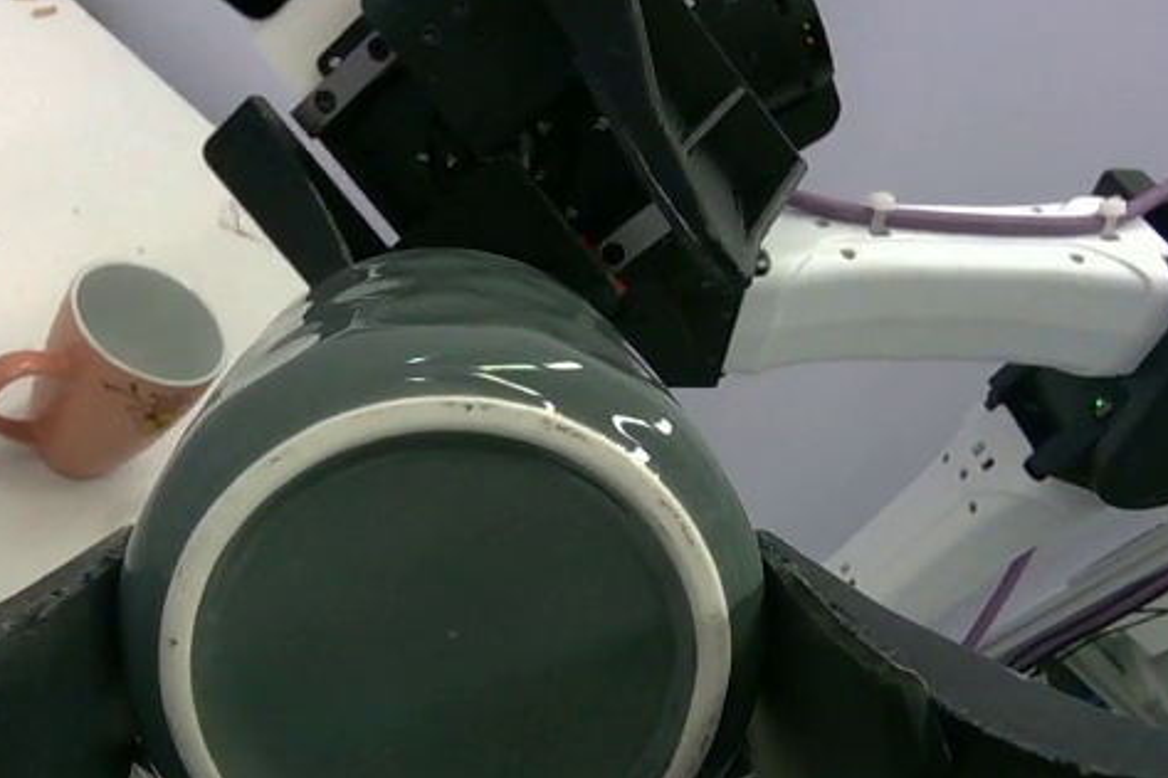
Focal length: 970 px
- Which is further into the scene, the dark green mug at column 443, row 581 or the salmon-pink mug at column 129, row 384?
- The salmon-pink mug.
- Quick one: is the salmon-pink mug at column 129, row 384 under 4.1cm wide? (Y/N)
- N.
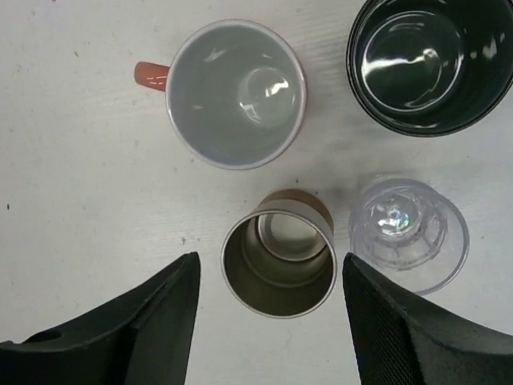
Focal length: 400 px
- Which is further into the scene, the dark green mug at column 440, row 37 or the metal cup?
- The metal cup.
